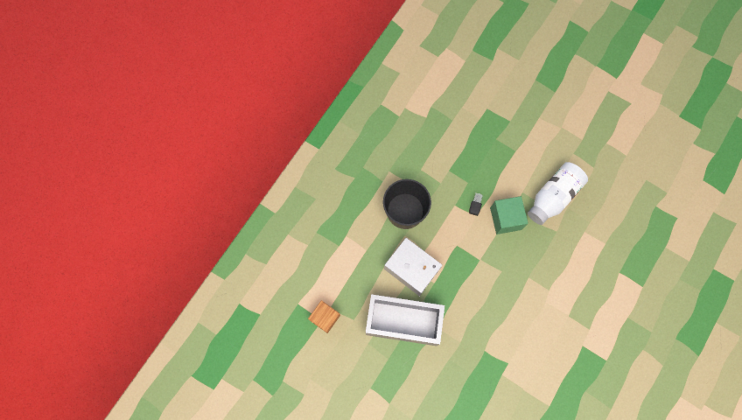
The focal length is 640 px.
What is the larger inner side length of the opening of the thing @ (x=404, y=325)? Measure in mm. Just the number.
97
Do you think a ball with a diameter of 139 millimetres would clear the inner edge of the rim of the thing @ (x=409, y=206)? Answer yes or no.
no
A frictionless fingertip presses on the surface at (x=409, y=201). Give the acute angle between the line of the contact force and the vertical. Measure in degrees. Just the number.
0
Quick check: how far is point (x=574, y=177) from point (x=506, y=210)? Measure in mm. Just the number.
122
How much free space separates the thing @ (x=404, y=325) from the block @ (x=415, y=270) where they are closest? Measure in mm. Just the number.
15
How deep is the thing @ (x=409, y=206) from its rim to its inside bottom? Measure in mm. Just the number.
51
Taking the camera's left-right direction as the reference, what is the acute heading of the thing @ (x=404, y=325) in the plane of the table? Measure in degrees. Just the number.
9
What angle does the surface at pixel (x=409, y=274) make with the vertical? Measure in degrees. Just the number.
90
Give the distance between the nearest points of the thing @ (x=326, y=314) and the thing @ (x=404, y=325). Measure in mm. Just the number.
43
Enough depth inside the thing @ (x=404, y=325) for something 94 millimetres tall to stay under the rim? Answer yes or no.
no
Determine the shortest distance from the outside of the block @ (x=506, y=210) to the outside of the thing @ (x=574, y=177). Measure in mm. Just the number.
10
